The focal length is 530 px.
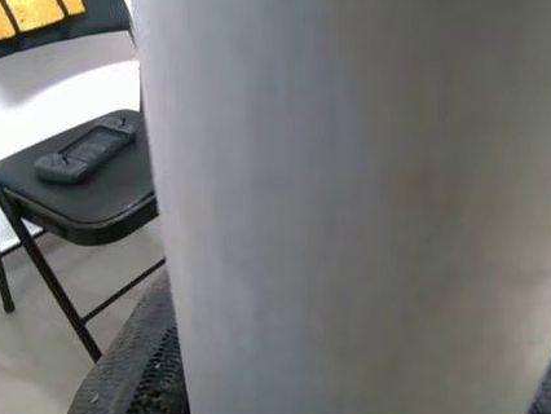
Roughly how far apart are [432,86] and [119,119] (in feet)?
3.290

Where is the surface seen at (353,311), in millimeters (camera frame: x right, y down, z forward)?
(9, 11, 58)

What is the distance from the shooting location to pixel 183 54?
52 millimetres

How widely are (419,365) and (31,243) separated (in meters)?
0.898

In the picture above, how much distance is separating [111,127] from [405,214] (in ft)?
3.212

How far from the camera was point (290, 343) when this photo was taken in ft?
0.198

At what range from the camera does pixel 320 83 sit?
49 millimetres

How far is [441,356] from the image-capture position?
0.059 meters

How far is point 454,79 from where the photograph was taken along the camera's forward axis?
4.8 centimetres

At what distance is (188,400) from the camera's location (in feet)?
0.210

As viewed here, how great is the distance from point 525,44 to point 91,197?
0.856m

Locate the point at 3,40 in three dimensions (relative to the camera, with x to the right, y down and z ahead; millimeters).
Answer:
(-472, -288, 898)

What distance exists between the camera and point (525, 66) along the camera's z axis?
0.048 meters

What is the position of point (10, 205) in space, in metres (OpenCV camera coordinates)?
(-0.449, -0.003, 0.884)

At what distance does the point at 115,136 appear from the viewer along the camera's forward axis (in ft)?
3.118

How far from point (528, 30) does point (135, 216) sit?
33.25 inches

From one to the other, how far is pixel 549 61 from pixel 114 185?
852 mm

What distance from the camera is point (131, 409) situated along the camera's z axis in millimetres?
60
